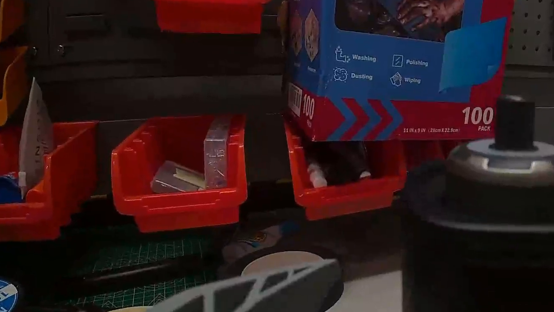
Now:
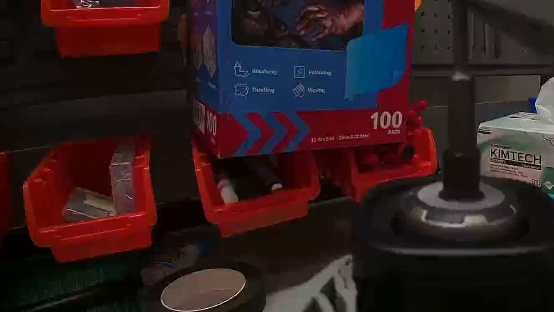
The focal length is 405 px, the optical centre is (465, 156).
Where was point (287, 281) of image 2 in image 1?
[368, 270]
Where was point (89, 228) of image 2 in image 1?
[177, 200]
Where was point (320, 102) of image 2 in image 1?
[415, 93]
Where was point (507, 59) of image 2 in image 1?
out of view
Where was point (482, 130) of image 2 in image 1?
out of view
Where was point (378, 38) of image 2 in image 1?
[476, 31]
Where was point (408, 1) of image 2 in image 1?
out of view
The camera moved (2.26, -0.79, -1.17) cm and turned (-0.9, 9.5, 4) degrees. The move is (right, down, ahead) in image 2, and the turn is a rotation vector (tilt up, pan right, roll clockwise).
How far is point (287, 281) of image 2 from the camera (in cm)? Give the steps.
In image 1: (368, 270)
Lens distortion: too large to triangulate
Depth ≈ 42.9 cm
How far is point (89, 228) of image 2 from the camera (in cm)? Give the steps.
In image 1: (177, 200)
Lens distortion: too large to triangulate
Depth ≈ 27.4 cm
